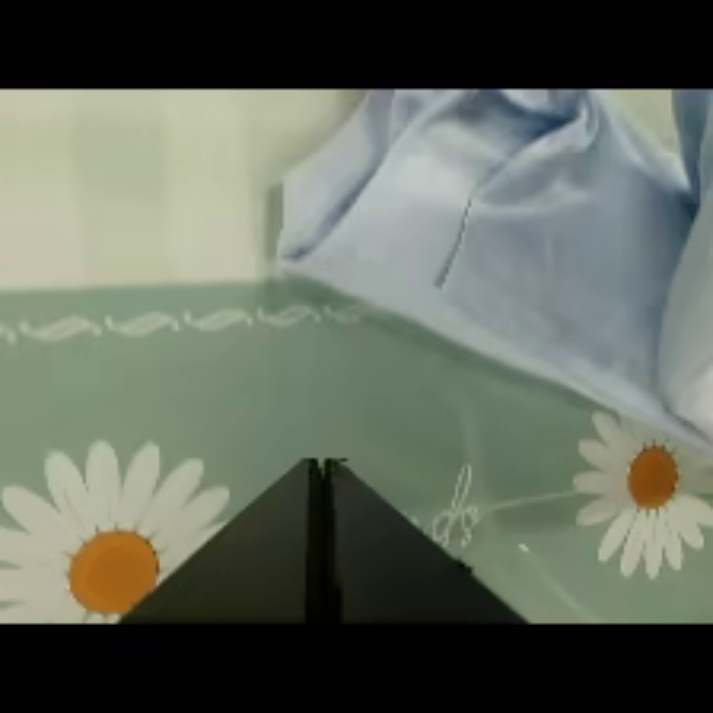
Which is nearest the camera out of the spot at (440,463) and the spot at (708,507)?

Pretty sure it's the spot at (440,463).

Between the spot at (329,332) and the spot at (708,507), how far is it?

My estimate is 27.4 centimeters.

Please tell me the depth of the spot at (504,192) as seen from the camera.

Estimated at 41.7 centimeters.

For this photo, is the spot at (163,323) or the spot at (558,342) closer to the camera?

The spot at (163,323) is closer.

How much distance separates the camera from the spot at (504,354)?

41.5 centimeters, roughly.

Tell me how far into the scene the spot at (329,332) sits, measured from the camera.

37.5 centimeters, roughly.

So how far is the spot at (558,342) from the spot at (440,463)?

Around 10.1 centimeters.

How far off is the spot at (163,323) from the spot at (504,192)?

Somewhere around 20.0 centimeters.

